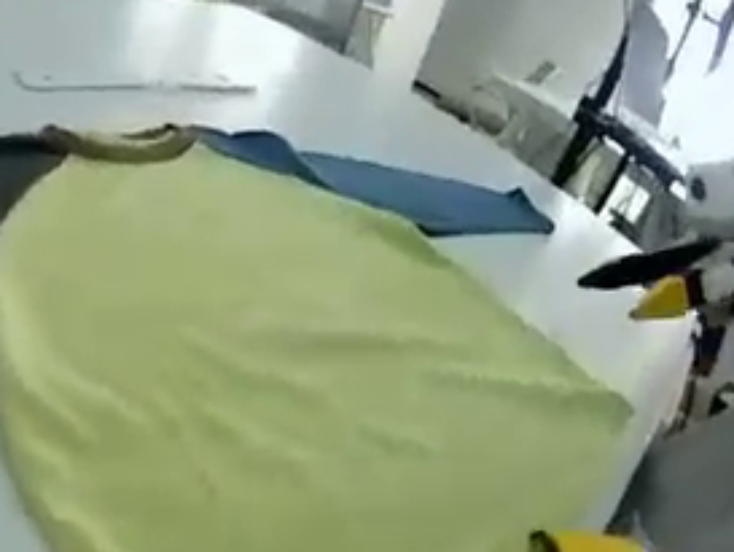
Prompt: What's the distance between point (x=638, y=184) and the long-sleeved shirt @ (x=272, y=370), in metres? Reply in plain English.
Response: In the real scene, point (x=638, y=184) and the long-sleeved shirt @ (x=272, y=370) are separated by 2.177 metres, point to point.

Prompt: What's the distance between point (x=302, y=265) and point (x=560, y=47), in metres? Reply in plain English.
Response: In the real scene, point (x=302, y=265) and point (x=560, y=47) are separated by 5.000 metres, point to point.

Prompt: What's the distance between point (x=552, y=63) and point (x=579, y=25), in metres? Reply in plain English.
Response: In the real scene, point (x=552, y=63) and point (x=579, y=25) are separated by 1.698 metres, point to point.

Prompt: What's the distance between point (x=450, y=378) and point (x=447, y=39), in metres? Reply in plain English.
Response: In the real scene, point (x=450, y=378) and point (x=447, y=39) are separated by 5.312 metres, point to point.

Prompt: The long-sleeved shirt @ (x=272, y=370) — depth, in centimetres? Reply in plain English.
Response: In camera coordinates, the long-sleeved shirt @ (x=272, y=370) has a depth of 28.0 centimetres.

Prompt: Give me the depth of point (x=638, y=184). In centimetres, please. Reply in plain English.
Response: The range from the camera to point (x=638, y=184) is 207.7 centimetres.

